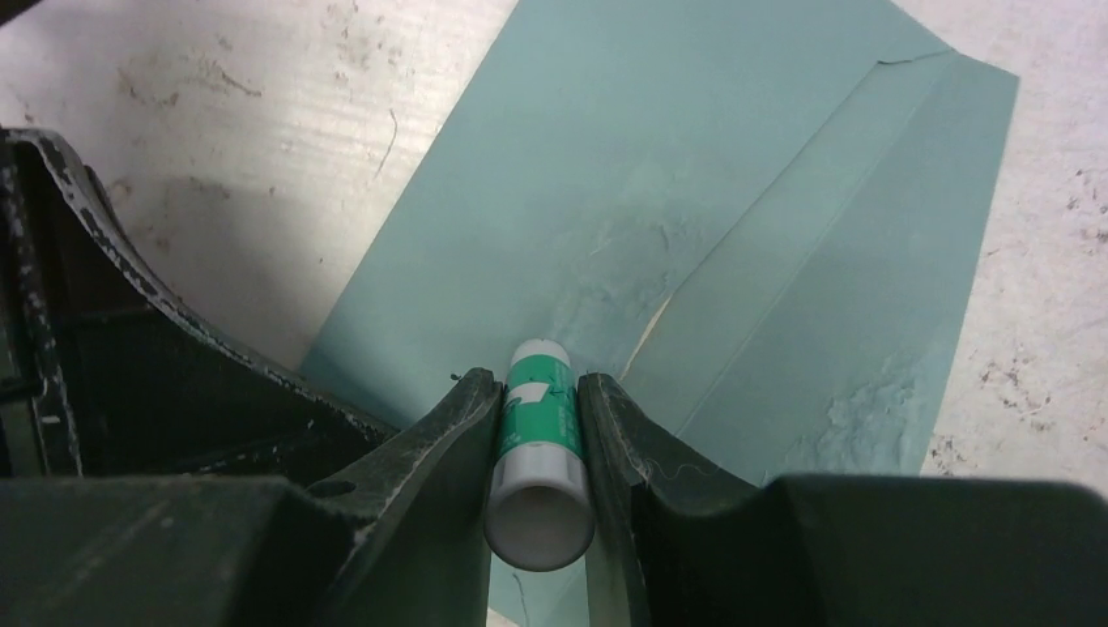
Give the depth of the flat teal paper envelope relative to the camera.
17 cm
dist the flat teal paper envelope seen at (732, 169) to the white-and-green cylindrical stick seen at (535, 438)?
10 cm
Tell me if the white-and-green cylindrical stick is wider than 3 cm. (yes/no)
no
